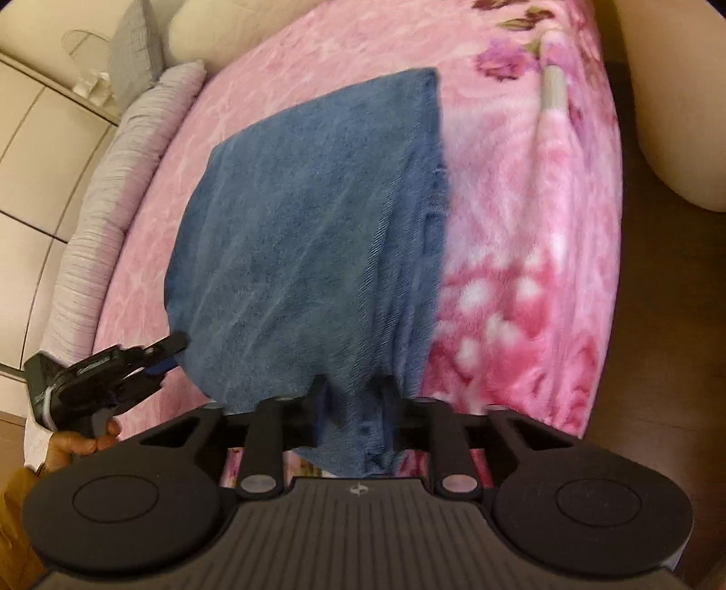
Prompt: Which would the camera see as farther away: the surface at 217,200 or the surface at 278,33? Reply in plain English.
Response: The surface at 278,33 is the more distant one.

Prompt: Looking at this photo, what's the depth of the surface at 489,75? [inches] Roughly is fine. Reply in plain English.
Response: 8 inches or so.

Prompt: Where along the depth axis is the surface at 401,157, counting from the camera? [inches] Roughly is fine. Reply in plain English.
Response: The depth is 6 inches.

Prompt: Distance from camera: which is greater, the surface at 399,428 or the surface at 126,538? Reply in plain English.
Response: The surface at 399,428 is the farther one.

